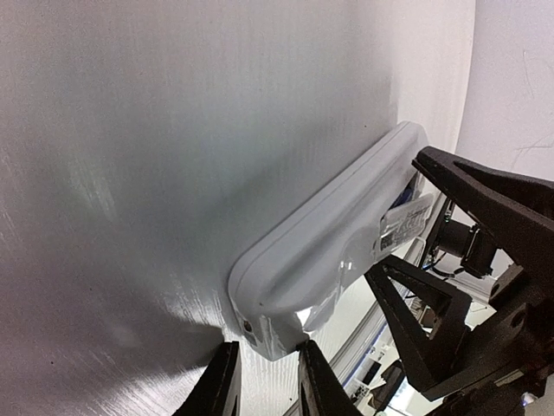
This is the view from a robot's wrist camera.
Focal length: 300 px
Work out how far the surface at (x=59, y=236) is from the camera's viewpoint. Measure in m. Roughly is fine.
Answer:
0.04 m.
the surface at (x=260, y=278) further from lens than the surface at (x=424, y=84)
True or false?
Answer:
False.
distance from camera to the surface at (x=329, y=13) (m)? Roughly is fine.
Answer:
0.07 m.
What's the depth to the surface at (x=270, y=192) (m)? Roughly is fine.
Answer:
0.08 m.
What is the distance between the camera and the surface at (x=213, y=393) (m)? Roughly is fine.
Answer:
0.06 m.
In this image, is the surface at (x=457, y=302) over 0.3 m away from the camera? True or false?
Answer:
False.
